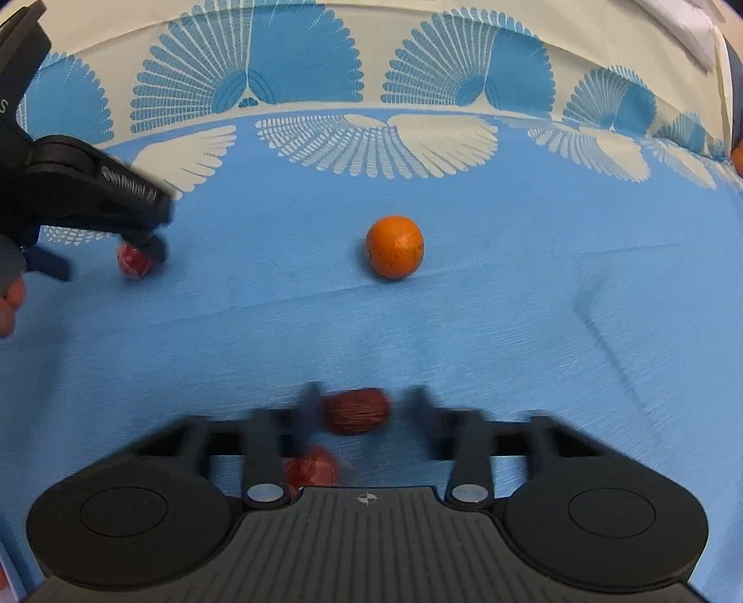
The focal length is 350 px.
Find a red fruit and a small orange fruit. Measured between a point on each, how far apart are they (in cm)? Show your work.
Red fruit: pixel (135, 265), depth ~ 19.5 cm
Small orange fruit: pixel (393, 239), depth ~ 18.8 cm
Offset in the image plane ~ 17.1 cm
Depth offset = 19.5 - 18.8 = 0.7 cm
Distance = sqrt(offset in the image plane**2 + depth offset**2) = sqrt(17.1**2 + 0.7**2) = 17.1 cm
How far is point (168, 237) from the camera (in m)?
0.231
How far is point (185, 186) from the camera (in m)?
0.271
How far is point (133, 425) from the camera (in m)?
0.143
